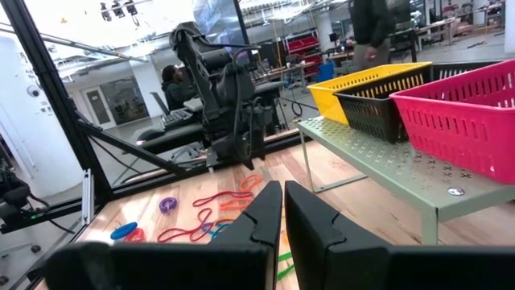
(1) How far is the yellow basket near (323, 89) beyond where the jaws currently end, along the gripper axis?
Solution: 300 millimeters
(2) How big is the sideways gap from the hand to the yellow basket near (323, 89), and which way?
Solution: Right by 85 millimeters
